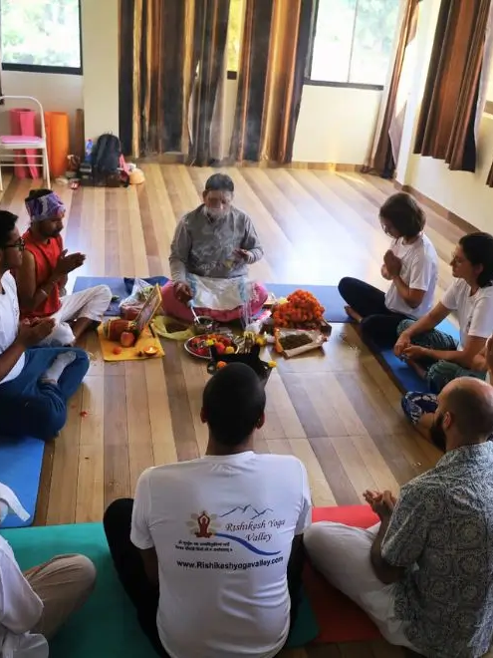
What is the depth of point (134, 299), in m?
3.879
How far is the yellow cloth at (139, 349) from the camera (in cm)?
351.0
